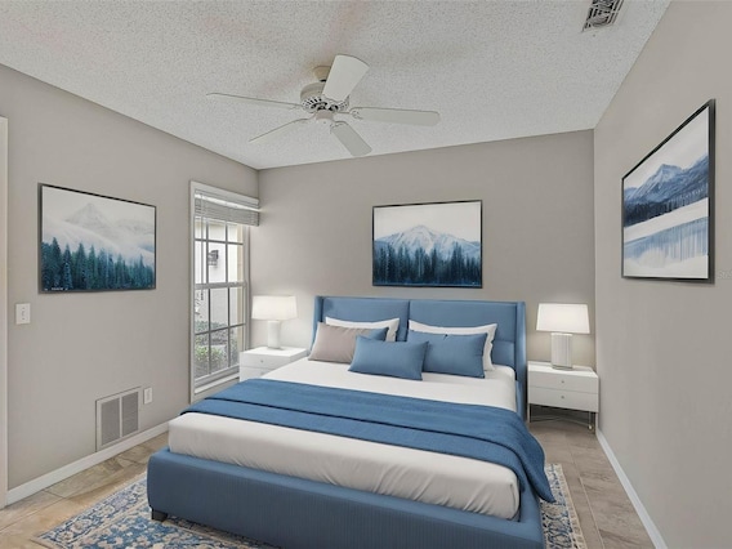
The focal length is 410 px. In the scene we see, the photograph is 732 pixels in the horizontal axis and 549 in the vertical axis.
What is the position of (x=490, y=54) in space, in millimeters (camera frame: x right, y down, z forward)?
(678, -1206, 2295)

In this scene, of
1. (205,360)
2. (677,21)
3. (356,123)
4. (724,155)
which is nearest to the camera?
(724,155)

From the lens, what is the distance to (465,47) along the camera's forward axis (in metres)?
2.21

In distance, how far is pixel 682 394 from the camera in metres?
1.82

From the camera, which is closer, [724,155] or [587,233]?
[724,155]

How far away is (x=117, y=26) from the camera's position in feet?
6.44

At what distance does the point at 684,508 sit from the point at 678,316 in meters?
0.80

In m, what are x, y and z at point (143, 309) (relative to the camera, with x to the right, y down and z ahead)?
(-1.80, 0.29, 3.28)

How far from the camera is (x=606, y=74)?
8.37ft

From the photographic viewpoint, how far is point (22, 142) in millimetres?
2410

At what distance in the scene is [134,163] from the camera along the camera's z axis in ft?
10.4

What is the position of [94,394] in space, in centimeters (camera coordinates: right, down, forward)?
(-194, 86, 288)

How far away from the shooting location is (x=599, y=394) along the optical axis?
3.31m

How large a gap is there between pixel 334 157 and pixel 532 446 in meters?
3.20

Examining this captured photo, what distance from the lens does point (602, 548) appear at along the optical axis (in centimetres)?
206

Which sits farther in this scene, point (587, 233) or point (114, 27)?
point (587, 233)

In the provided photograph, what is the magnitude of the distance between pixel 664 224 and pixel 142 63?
9.33 feet

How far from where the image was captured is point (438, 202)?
159 inches

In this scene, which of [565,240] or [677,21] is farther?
[565,240]

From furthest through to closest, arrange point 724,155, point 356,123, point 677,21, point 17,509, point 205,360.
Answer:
1. point 205,360
2. point 356,123
3. point 17,509
4. point 677,21
5. point 724,155

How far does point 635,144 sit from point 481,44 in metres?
1.07

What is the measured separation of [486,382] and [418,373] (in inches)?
19.5

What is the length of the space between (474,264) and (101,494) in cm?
334
